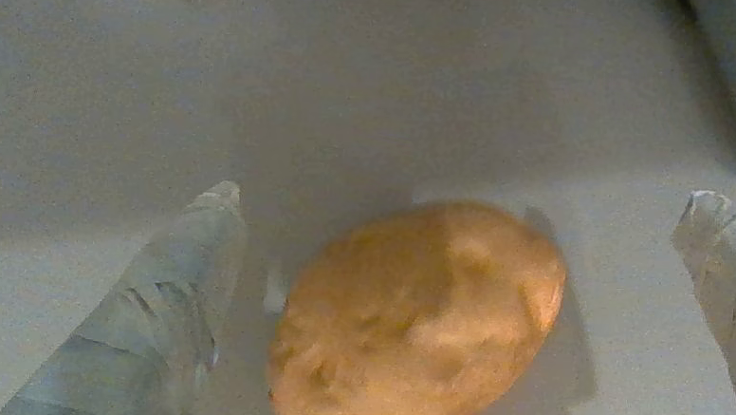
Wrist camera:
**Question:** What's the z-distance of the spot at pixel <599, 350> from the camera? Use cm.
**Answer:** ~22 centimetres

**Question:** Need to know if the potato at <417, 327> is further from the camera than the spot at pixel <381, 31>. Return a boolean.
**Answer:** false

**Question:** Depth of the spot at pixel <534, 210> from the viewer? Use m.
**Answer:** ~0.25 metres

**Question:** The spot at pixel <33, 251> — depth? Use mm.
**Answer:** ~257 millimetres

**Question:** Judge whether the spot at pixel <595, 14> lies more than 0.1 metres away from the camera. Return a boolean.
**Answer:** true

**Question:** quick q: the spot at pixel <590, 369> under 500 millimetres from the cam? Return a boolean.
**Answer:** true

